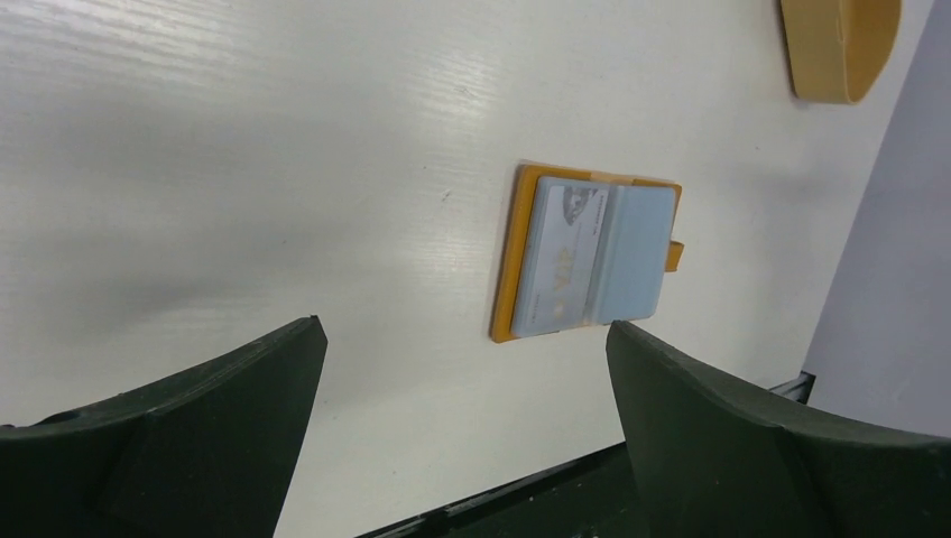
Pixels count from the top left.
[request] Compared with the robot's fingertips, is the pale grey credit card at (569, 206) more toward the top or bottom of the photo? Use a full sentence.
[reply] The pale grey credit card at (569, 206) is closer to the top edge than the robot's fingertips.
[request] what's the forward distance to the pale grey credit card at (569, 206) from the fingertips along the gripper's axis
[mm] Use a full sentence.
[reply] The forward distance from the fingertips along the tool axis to the pale grey credit card at (569, 206) is 124 millimetres.
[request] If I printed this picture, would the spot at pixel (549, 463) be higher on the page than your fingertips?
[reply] No.
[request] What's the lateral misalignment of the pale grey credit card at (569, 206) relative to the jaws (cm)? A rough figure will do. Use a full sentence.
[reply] With respect to the gripper tips, the lateral displacement of the pale grey credit card at (569, 206) is 5 centimetres right.
